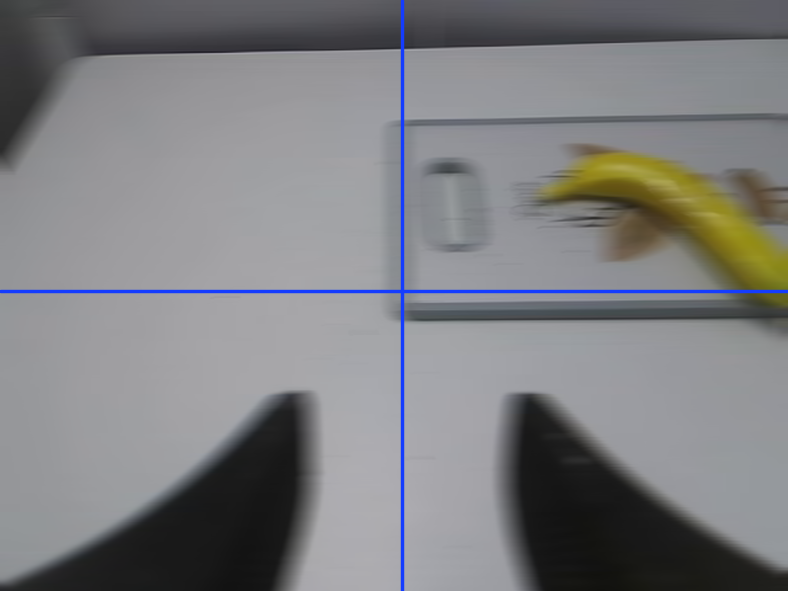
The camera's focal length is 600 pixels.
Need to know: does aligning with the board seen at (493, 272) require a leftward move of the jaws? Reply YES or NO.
NO
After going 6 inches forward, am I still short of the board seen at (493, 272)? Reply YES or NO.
YES
